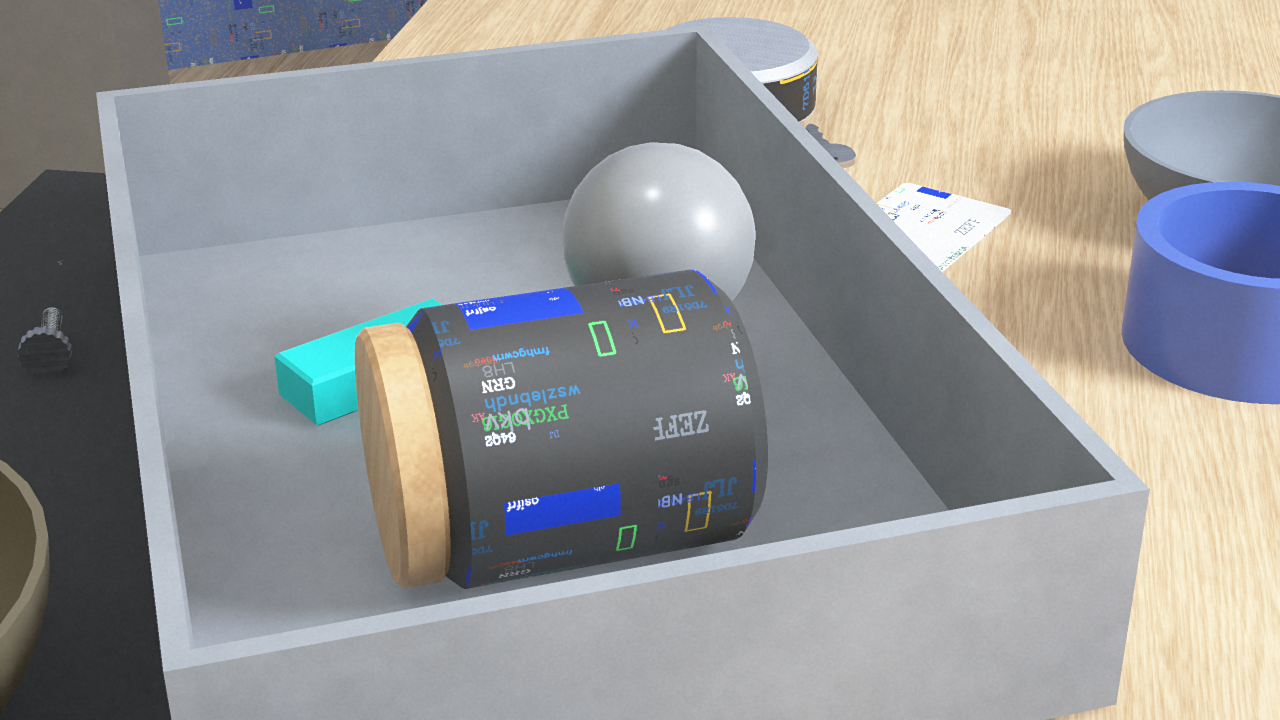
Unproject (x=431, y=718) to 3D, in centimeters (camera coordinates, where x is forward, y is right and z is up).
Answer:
(46.7, -5.2, -9.0)

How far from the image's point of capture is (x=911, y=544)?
485mm

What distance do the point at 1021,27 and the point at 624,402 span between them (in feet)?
1.874

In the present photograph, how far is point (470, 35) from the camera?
3.375ft

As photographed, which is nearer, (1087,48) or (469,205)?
(469,205)

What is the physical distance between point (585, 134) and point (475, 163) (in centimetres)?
5.0

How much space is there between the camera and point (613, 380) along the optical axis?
0.544 metres

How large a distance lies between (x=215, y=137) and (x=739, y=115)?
21.7 cm

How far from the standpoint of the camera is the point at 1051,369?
70.8cm

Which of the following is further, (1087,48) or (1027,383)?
(1087,48)

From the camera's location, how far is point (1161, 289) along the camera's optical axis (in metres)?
0.690

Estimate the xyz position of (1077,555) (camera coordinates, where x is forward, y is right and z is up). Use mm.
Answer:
(505, 119, -53)

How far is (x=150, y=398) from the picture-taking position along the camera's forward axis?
0.545 meters

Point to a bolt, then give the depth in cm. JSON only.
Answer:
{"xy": [45, 346], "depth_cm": 69.8}

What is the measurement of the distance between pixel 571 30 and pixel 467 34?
0.058 meters

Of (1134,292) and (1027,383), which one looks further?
(1134,292)

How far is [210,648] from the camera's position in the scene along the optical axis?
445 mm

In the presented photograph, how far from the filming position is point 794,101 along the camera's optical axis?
2.946ft
